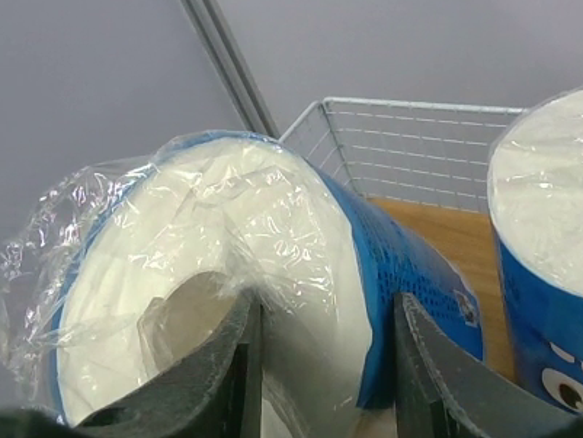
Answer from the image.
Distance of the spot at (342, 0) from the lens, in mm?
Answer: Its depth is about 604 millimeters.
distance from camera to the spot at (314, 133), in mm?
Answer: I'd say 339 millimeters.
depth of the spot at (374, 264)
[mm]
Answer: Its depth is about 137 millimeters.
